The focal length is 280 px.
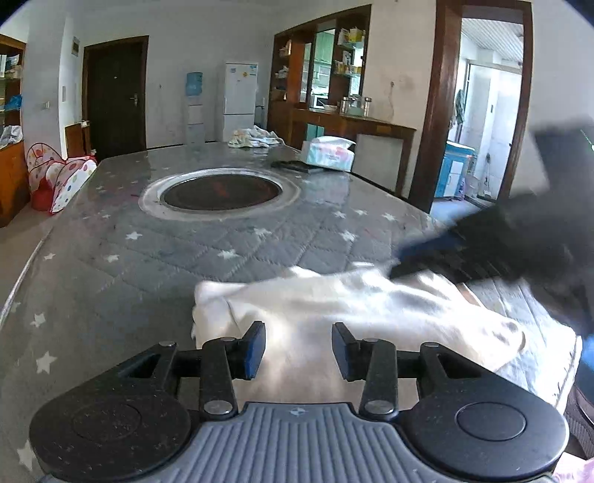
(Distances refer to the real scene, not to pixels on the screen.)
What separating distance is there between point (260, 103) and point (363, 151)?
2.265 m

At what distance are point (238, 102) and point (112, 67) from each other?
85.05 inches

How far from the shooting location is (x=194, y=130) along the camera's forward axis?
3.697m

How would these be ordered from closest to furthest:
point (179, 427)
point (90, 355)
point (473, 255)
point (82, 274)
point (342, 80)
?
1. point (179, 427)
2. point (473, 255)
3. point (90, 355)
4. point (82, 274)
5. point (342, 80)

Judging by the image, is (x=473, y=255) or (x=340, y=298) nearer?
(x=473, y=255)

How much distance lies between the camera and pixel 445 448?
42 millimetres

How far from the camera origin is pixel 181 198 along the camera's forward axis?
0.465 metres

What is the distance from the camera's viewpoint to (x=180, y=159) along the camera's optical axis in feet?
2.365

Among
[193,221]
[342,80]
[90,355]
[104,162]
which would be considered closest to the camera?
[90,355]

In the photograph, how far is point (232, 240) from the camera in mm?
344

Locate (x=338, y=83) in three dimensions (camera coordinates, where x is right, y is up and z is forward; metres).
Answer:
(0.459, 2.083, 2.733)

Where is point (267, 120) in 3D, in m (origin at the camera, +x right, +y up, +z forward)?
(-0.516, 2.289, 4.068)

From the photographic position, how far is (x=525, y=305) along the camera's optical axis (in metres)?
0.272

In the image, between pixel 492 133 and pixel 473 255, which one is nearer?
pixel 473 255

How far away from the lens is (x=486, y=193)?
3.247 meters

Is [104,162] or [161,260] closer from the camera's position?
[161,260]

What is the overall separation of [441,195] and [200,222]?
2961 mm

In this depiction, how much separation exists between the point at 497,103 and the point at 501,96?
0.124m

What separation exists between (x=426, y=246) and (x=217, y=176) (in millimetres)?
526

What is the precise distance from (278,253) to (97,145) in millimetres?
4525

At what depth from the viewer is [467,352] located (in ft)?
0.526

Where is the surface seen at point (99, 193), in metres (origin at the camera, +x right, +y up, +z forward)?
(-0.444, 0.152, 0.481)

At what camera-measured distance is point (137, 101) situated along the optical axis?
122.63 inches
